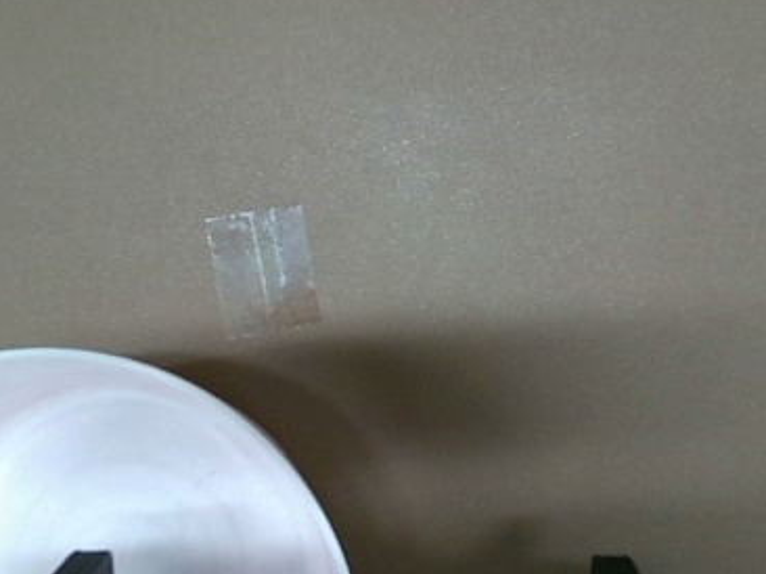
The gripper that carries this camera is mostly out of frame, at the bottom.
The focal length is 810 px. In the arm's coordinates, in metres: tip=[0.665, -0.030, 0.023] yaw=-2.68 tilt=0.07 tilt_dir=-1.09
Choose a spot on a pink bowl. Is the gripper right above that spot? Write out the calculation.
Pink bowl: pixel (44, 526)
Spot straight below the gripper: (364, 519)
Offset right in the picture: about -0.077 m
Offset up in the picture: about -0.001 m
Picture right, in the arm's axes = (cos(yaw), sin(yaw)) = (cos(-2.68), sin(-2.68)) = (-0.895, -0.445)
Picture up, in the arm's axes = (-sin(yaw), cos(yaw)) = (0.445, -0.895)
Move = offset right * picture right + offset up * picture up = -0.077 * (-0.895, -0.445) + (-0.001) * (0.445, -0.895) = (0.068, 0.035) m
Target = tip + move = (0.665, -0.030) + (0.068, 0.035) = (0.733, 0.005) m
Distance to move = sqrt(0.068^2 + 0.035^2) = 0.076 m
Lined up (within 0.02 m)? 0.076 >= 0.02, so no
